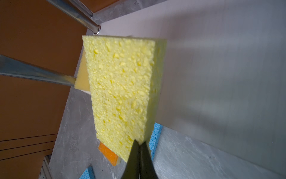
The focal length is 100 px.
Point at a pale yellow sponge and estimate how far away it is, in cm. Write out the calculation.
Position in the image: (122, 92)
Edge pixels: (117, 155), (124, 37)
Apparent span = √((124 − 117)² + (155 − 37)²) = 118 px
Actual span ≈ 10.7 cm
Depth = focal length × actual span ÷ apparent span = 100 × 10.7 ÷ 118 = 9.1 cm
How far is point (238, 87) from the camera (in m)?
0.106
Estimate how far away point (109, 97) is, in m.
0.095
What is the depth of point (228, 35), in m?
0.120
